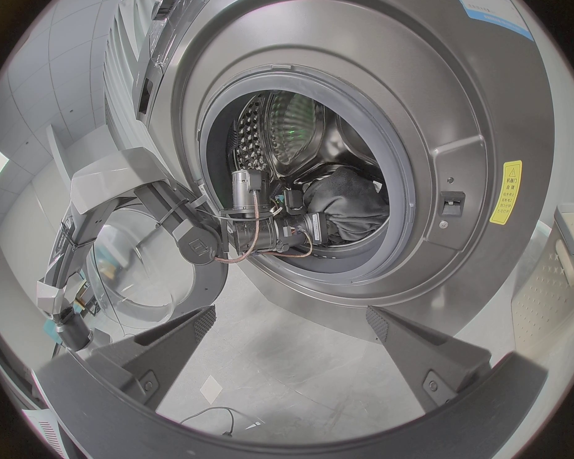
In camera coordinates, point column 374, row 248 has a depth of 22.9cm.
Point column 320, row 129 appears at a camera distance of 36.7cm.
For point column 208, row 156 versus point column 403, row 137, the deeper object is point column 208, row 156.
